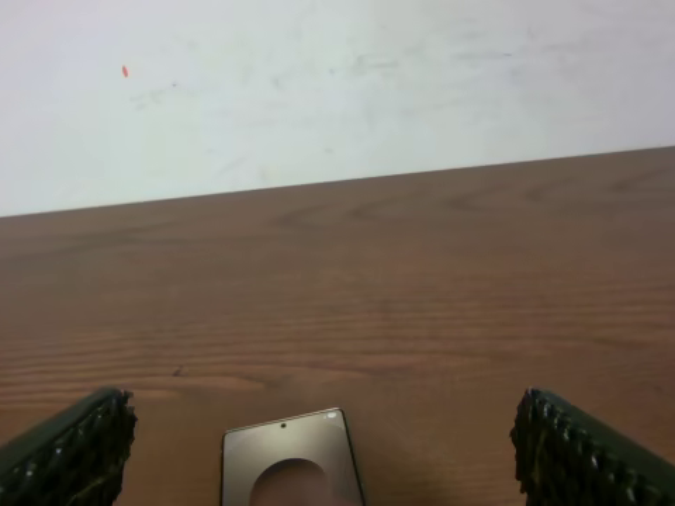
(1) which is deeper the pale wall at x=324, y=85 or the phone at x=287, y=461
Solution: pale wall
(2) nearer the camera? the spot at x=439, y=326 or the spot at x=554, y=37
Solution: spot at x=439, y=326
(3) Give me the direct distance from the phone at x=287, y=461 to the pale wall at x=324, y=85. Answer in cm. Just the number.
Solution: 43.2
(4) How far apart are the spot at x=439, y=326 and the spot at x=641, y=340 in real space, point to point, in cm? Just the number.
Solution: 14.0
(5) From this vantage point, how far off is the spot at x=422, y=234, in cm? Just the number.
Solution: 47.8
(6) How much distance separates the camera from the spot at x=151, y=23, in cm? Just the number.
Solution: 49.7
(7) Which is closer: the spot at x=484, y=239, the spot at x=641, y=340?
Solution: spot at x=641, y=340
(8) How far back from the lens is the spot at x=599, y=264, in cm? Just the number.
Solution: 40.8
